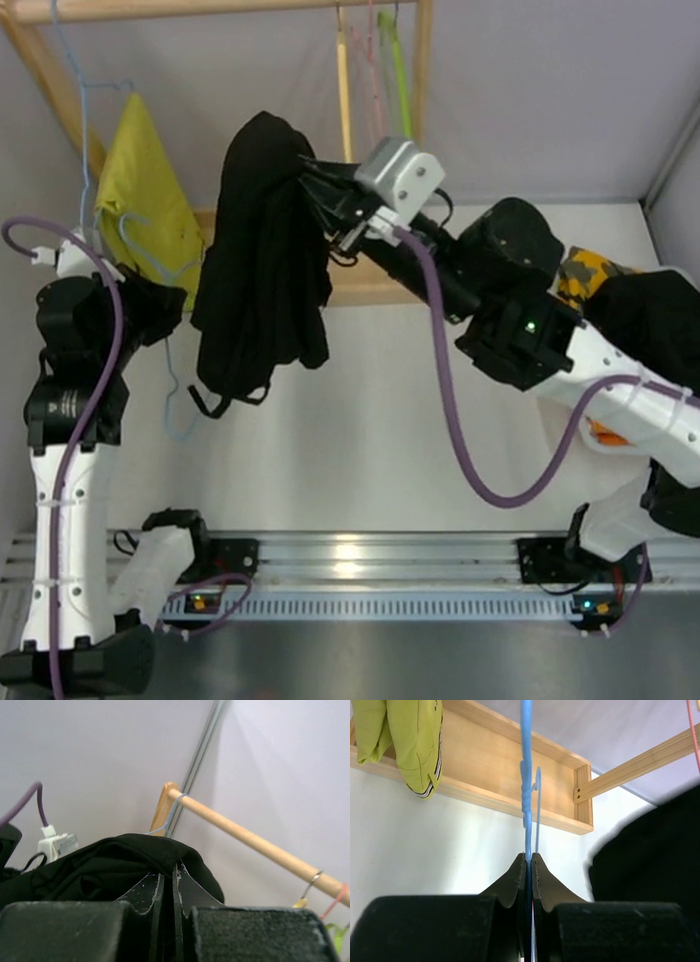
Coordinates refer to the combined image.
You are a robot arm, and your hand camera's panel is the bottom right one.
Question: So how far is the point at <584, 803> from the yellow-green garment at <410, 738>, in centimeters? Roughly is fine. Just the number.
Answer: 50

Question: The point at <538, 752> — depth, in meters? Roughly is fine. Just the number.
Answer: 0.63

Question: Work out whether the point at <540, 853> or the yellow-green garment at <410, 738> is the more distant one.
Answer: point at <540, 853>

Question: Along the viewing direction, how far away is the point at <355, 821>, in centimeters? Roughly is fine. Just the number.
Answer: 36

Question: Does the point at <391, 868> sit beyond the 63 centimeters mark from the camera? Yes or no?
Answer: No

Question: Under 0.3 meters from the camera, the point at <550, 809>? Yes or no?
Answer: No

